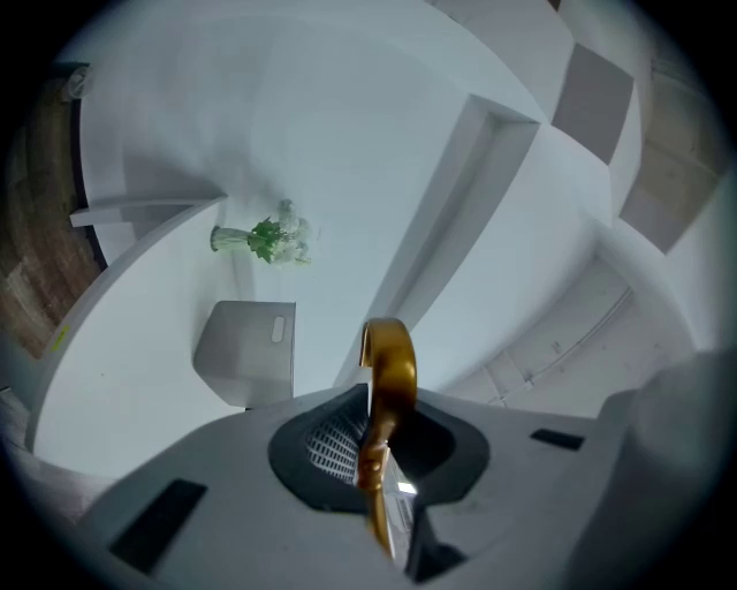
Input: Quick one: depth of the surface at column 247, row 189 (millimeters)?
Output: 378
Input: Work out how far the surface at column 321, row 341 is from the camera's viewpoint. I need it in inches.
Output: 37.4
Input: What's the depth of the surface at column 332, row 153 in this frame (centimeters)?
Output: 38.2
